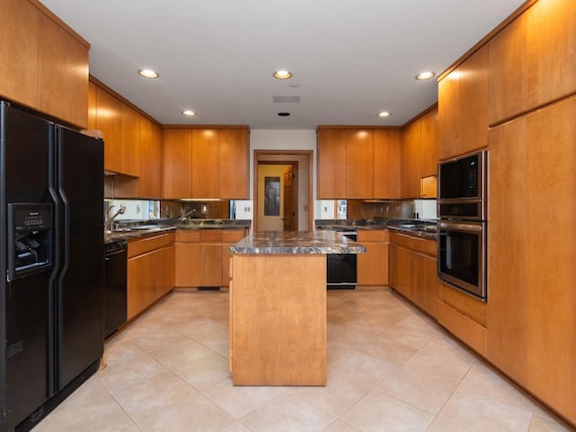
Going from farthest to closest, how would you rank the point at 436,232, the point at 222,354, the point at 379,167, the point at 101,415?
the point at 379,167, the point at 436,232, the point at 222,354, the point at 101,415

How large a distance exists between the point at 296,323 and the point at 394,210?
3247mm

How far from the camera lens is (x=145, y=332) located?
2794 millimetres

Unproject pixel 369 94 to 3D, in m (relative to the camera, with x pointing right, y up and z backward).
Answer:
(0.89, 1.31, -3.25)

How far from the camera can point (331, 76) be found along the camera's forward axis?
2.81 meters

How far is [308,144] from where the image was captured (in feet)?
15.7

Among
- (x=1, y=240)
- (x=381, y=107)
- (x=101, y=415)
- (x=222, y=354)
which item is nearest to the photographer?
(x=1, y=240)

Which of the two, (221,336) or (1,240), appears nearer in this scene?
(1,240)

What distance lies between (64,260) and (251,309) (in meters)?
1.12

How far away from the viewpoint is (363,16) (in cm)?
194

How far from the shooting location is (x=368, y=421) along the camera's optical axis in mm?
1594

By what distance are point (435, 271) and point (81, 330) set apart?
2915mm

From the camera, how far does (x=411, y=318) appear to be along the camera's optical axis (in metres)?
3.15

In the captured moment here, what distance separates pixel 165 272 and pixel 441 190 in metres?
3.24

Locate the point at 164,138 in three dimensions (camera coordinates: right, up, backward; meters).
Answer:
(-1.81, 1.15, -4.48)

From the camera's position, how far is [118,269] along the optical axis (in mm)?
2685

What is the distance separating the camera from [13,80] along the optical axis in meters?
1.69

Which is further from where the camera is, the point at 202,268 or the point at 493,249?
the point at 202,268

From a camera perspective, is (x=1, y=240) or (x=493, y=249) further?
(x=493, y=249)

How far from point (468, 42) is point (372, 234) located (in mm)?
2488

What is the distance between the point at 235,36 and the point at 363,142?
9.07 ft

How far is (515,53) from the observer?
1.88 m

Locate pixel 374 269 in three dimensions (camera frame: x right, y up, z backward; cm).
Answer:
(119, -74, -415)
